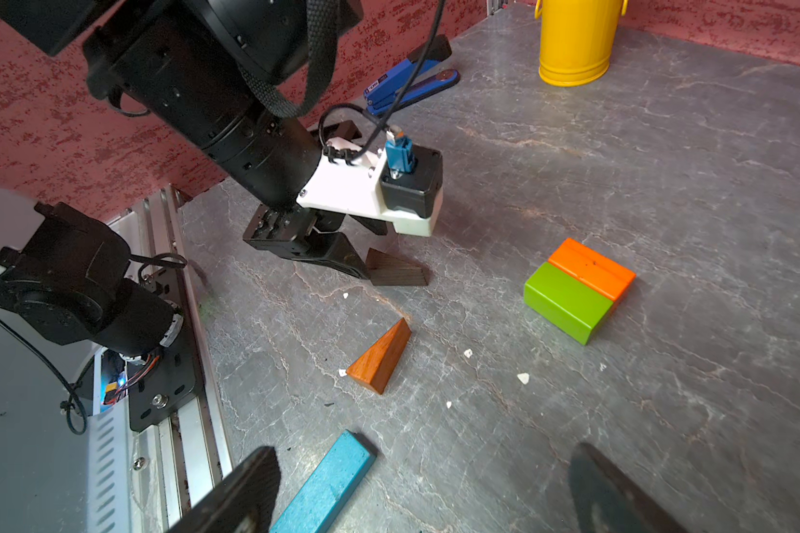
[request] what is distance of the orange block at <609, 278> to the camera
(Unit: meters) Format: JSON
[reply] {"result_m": 0.256}
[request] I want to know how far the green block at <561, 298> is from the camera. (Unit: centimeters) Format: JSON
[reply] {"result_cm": 25.7}
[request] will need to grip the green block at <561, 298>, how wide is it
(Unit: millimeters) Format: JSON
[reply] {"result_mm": 38}
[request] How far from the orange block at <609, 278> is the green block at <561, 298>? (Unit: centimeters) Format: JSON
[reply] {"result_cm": 4.0}
